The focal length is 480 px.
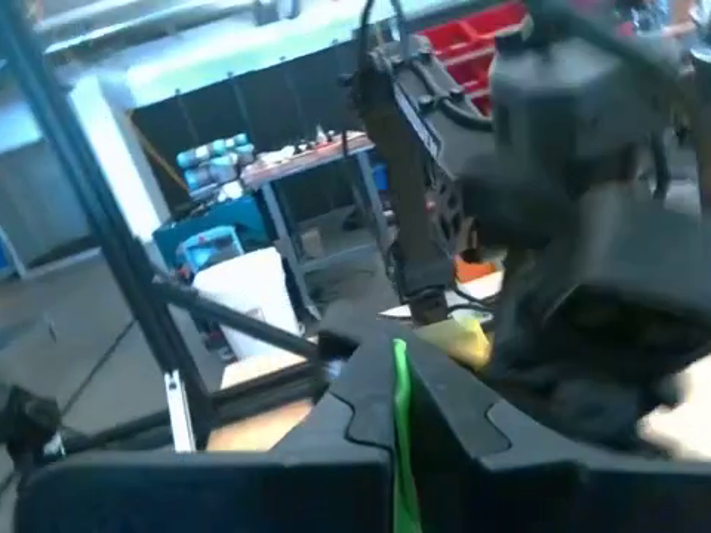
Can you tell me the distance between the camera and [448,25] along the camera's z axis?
407.2 centimetres

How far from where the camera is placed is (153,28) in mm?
4389

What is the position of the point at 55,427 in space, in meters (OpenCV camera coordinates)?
(-0.437, 0.234, 0.694)

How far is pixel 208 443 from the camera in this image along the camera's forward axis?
2.177 ft

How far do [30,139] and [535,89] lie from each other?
501.2 centimetres

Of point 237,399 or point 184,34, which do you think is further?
point 184,34

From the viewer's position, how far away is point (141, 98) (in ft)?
14.889

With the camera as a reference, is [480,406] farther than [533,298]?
No

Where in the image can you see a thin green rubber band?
[400, 430]

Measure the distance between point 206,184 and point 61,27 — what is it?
9.093ft

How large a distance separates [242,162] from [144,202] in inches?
87.82

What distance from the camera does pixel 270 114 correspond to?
4238mm

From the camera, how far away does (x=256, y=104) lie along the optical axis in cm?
423.4

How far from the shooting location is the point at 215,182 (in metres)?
2.690

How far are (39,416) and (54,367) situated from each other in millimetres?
3067

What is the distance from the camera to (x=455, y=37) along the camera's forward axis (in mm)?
4081

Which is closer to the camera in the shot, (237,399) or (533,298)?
(533,298)

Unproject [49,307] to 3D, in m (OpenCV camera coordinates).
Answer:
(-2.840, 0.378, 4.435)
